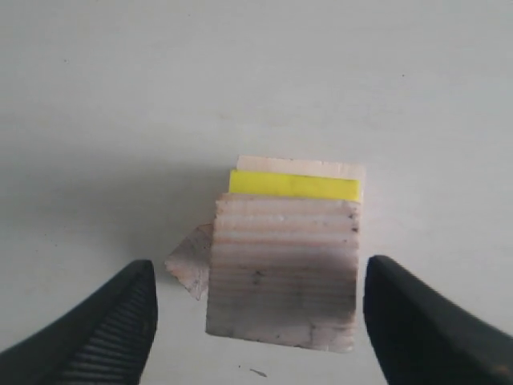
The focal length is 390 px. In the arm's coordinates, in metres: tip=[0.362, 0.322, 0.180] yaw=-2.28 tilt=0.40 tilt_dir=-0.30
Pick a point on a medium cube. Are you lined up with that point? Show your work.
Medium cube: pixel (281, 269)
Going straight down, the gripper lands at: (266, 276)
Error right in the image: about 0.006 m
Error up in the image: about 0.002 m
Image right, in the arm's axes = (cos(yaw), sin(yaw)) = (cos(-2.28), sin(-2.28)) = (-0.651, -0.759)
Image up, in the arm's axes = (-sin(yaw), cos(yaw)) = (0.759, -0.651)
Move = error right * image right + error up * image up = 0.006 * (-0.651, -0.759) + 0.002 * (0.759, -0.651) = (-0.002, -0.006) m
New position = tip + move = (0.362, 0.322) + (-0.002, -0.006) = (0.360, 0.316) m
Distance to move = sqrt((-0.002)^2 + (-0.006)^2) = 0.006 m
Lined up (within 0.02 m)? 0.006 < 0.02, so yes
